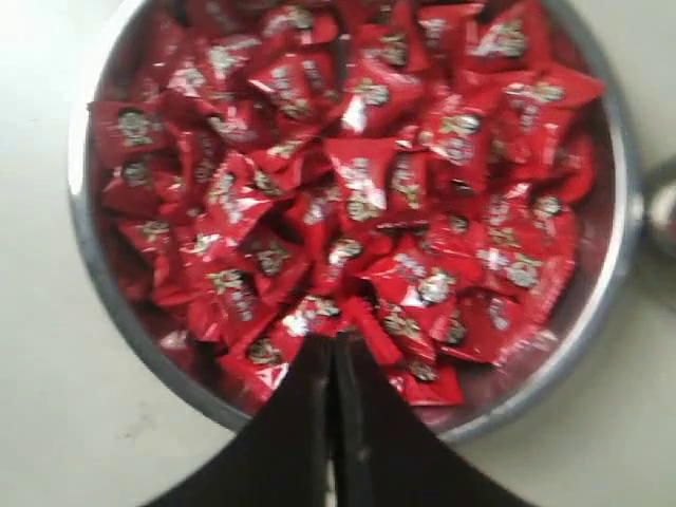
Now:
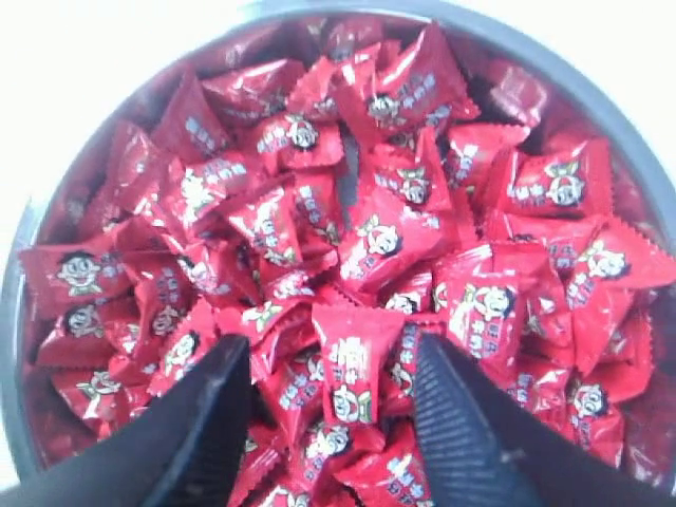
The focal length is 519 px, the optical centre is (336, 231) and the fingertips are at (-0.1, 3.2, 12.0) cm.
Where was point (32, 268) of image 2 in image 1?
[95, 119]
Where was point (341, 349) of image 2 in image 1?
[350, 167]
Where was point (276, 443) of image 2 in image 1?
[305, 256]
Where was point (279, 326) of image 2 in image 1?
[300, 154]
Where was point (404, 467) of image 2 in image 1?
[407, 256]
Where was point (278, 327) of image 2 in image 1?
[299, 154]
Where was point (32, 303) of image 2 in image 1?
[95, 153]
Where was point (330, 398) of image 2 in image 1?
[345, 207]
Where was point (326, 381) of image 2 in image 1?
[341, 198]
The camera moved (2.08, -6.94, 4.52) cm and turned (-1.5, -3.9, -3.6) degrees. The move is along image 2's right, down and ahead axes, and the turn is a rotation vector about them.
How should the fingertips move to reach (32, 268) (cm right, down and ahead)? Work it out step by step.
In image 1: (95, 119)
Lens distortion: small
Without the rotation = (95, 119) rotated by (1.5, 3.9, 3.6) degrees = (143, 95)
Parallax in y = 95 - 268 = -173 px
Pixels from centre = 95 - 231 = -136 px
Depth = (focal length × move down - pixels from centre × move ahead) / parallax = (519 × (-6.94) - (-136) × 4.52) / (-173) = (-3601.86 - (-614.72)) / (-173) = -2987.14 / (-173) = 17.3 cm
Right of the camera = (x - centre x) × depth / focal length = (32 - 336) × 17.3 / 519 = -10.1 cm
Down from the camera = (y - centre y) × depth / focal length = (268 - 231) × 17.3 / 519 = 1.2 cm
Offset = (right, down, depth) - fingertips = (-10.1, 1.2, 17.3) - (-0.1, 3.2, 12.0) = (-10.0, -2.0, 5.3) cm
Would closing now pinch that exact spot? no
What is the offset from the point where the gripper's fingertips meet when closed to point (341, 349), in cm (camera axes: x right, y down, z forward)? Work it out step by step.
In image 1: (350, 167)
Lens distortion: small
Without the rotation = (350, 167) rotated by (1.5, 3.9, 3.6) degrees = (390, 155)
Parallax in y = 155 - 349 = -194 px
Pixels from centre = 155 - 231 = -76 px
Depth = (focal length × move down - pixels from centre × move ahead) / parallax = (519 × (-6.94) - (-76) × 4.52) / (-194) = (-3601.86 - (-343.52)) / (-194) = -3258.34 / (-194) = 16.8 cm
Right of the camera = (x - centre x) × depth / focal length = (341 - 336) × 16.8 / 519 = 0.2 cm
Down from the camera = (y - centre y) × depth / focal length = (349 - 231) × 16.8 / 519 = 3.8 cm
Offset = (right, down, depth) - fingertips = (0.2, 3.8, 16.8) - (-0.1, 3.2, 12.0) = (0.3, 0.6, 4.8) cm
Would closing now pinch that exact spot? no
